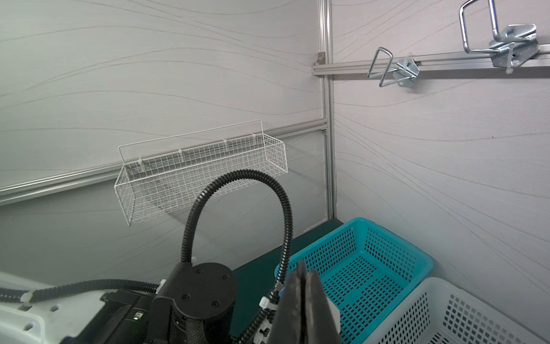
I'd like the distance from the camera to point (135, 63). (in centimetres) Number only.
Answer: 55.0
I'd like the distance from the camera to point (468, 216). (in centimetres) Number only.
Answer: 47.4
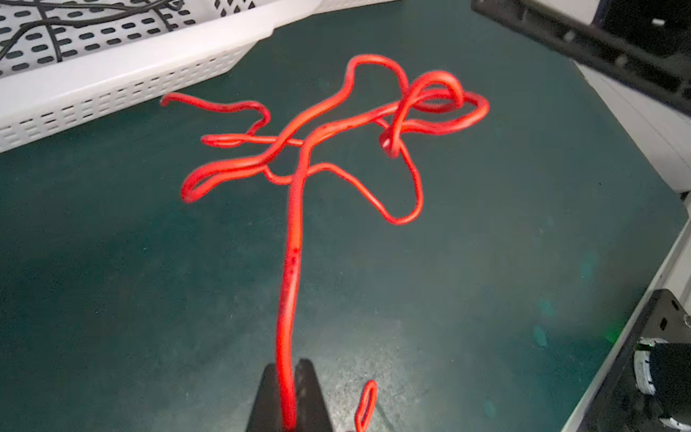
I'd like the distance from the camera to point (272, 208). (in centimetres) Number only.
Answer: 27.0
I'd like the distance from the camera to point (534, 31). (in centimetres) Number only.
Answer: 12.2
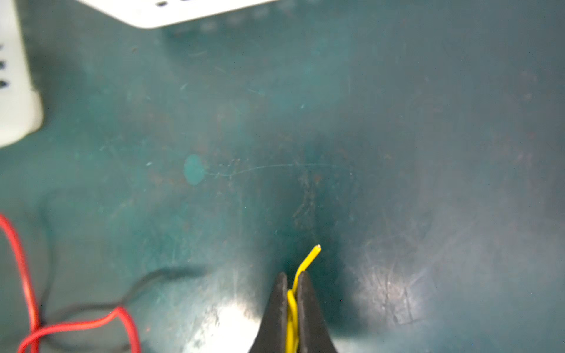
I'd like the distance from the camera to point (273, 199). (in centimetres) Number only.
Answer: 10.4
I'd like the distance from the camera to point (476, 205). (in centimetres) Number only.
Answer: 9.7
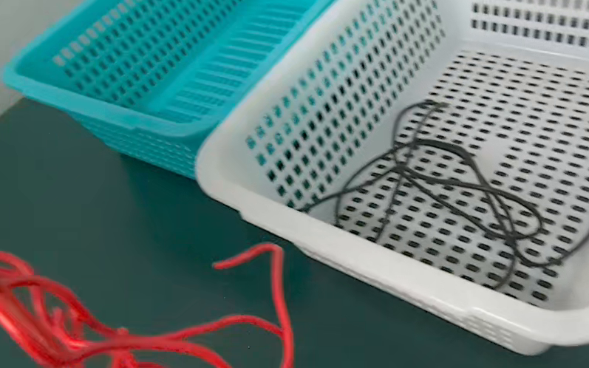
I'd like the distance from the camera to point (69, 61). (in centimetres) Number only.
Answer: 53.1
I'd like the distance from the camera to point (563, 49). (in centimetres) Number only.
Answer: 44.1
